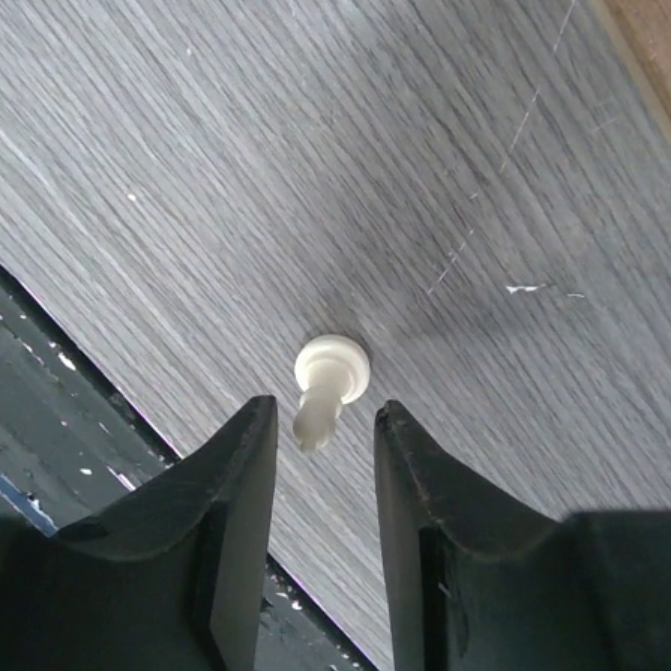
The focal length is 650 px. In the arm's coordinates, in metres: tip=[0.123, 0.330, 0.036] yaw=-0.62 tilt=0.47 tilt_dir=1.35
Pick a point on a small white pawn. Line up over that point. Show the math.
Small white pawn: pixel (330, 365)
Where the gripper would land: (322, 408)
Offset right in the picture ≈ -0.001 m
Offset up in the picture ≈ 0.002 m
Picture right, in the arm's axes = (cos(yaw), sin(yaw)) = (cos(-0.62), sin(-0.62)) = (0.814, -0.581)
Picture up, in the arm's axes = (-sin(yaw), cos(yaw)) = (0.581, 0.814)
Move = offset right · picture right + offset up · picture up = -0.001 · (0.814, -0.581) + 0.002 · (0.581, 0.814) = (0.000, 0.002) m
Target = tip + move = (0.123, 0.330) + (0.000, 0.002) = (0.123, 0.332) m
Length of the move = √(0.000² + 0.002²) = 0.002 m
Already lined up (within 0.02 m)? 0.002 < 0.02, so yes
